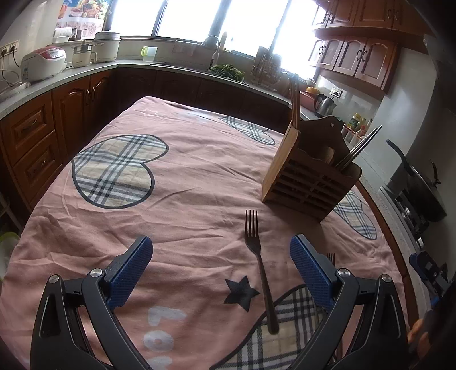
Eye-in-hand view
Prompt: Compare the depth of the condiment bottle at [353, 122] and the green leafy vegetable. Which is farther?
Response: the green leafy vegetable

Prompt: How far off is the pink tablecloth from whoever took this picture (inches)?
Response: 11.3 inches

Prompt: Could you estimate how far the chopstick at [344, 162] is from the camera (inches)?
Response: 10.8 inches

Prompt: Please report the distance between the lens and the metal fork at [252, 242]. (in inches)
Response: 9.3 inches

